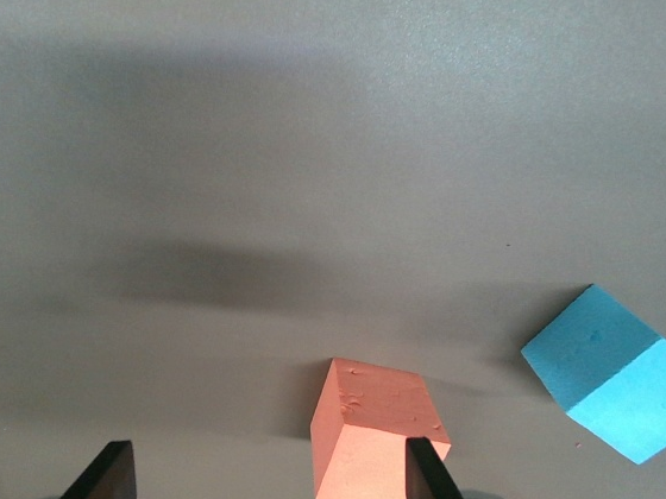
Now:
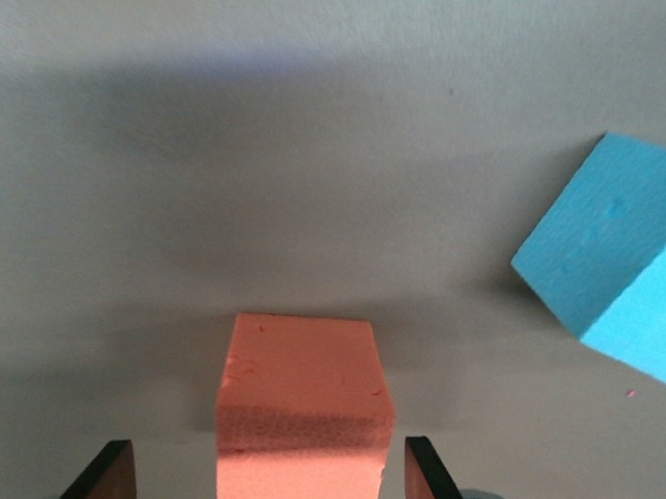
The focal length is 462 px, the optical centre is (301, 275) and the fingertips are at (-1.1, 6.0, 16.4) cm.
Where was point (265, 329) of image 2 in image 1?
[356, 373]
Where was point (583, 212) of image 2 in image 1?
[573, 332]
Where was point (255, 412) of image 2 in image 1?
[365, 432]
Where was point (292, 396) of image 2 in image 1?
[387, 424]
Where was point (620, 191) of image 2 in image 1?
[598, 326]
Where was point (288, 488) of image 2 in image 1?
[371, 483]
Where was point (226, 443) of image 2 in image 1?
[341, 449]
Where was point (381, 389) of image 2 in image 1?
[438, 425]
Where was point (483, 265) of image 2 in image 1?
[501, 348]
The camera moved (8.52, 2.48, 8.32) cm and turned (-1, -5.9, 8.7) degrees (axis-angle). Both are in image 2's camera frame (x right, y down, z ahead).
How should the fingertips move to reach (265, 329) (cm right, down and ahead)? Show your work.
In image 1: (356, 373)
Lens distortion: small
Corrected for the turn = (356, 373) rotated by (1, 5.9, -8.7) degrees = (419, 353)
Disparity in x = 419 - 265 = 154 px
Pixels from centre = 419 - 301 = 118 px
Depth = (focal length × move right - pixels from centre × move ahead) / disparity = (462 × 8.52 - 118 × 8.32) / 154 = (3936.24 - 981.76) / 154 = 2954.48 / 154 = 19.2 cm
Right of the camera = (x - centre x) × depth / focal length = (265 - 301) × 19.2 / 462 = -1.5 cm
Down from the camera = (y - centre y) × depth / focal length = (329 - 275) × 19.2 / 462 = 2.2 cm
Offset = (right, down, depth) - fingertips = (-1.5, 2.2, 19.2) - (-1.1, 6.0, 16.4) = (-0.4, -3.8, 2.8) cm
Between the fingers? no
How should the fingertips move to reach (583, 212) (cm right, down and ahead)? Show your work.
In image 1: (573, 332)
Lens distortion: small
Corrected for the turn = (573, 332) rotated by (1, 5.9, -8.7) degrees = (646, 279)
Disparity in y = 279 - 212 = 67 px
Pixels from centre = 279 - 275 = 4 px
Depth = (focal length × move down - pixels from centre × move ahead) / disparity = (462 × 2.48 - 4 × 8.32) / 67 = (1145.76 - 33.28) / 67 = 1112.48 / 67 = 16.6 cm
Right of the camera = (x - centre x) × depth / focal length = (583 - 301) × 16.6 / 462 = 10.1 cm
Down from the camera = (y - centre y) × depth / focal length = (212 - 275) × 16.6 / 462 = -2.3 cm
Offset = (right, down, depth) - fingertips = (10.1, -2.3, 16.6) - (-1.1, 6.0, 16.4) = (11.2, -8.3, 0.2) cm
Between the fingers? no
